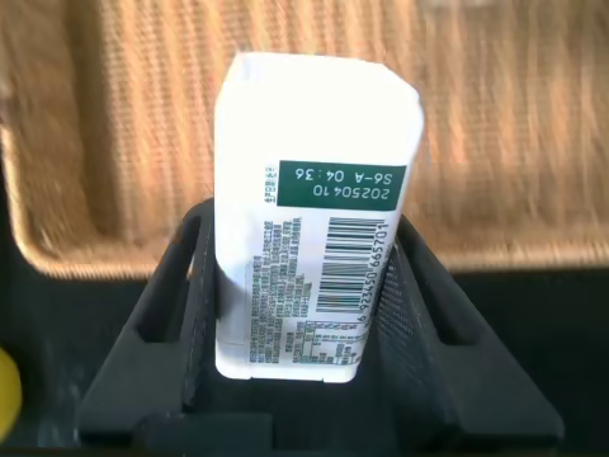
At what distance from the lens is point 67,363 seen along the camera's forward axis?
30.2 centimetres

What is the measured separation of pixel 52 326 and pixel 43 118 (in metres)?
0.162

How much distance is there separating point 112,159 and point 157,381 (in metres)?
0.248

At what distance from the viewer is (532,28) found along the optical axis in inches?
9.81

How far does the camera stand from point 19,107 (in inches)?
8.55

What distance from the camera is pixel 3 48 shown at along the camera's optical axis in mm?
207

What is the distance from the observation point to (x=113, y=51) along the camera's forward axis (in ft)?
0.873

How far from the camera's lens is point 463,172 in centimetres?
26.1

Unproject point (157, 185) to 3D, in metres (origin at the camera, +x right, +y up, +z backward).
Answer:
(-0.101, 0.029, -0.275)

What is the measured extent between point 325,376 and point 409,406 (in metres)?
0.035

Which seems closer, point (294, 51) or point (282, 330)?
point (282, 330)

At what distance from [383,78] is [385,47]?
0.192 m

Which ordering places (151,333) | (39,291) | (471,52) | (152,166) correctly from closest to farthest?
(151,333) < (471,52) < (152,166) < (39,291)

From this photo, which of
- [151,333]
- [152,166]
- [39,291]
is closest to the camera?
[151,333]

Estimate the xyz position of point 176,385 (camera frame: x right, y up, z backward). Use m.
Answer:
(-0.021, -0.026, -0.065)

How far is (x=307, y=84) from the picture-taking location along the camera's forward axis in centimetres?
7.7

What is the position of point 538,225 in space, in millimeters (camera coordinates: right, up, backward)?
(140, 2, -263)

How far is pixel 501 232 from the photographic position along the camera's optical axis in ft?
0.867

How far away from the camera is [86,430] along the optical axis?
0.058 m

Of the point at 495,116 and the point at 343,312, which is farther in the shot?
the point at 495,116

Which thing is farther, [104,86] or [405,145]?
[104,86]

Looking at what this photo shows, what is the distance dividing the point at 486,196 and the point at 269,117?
8.71 inches

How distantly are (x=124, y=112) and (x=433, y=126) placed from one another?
201 mm
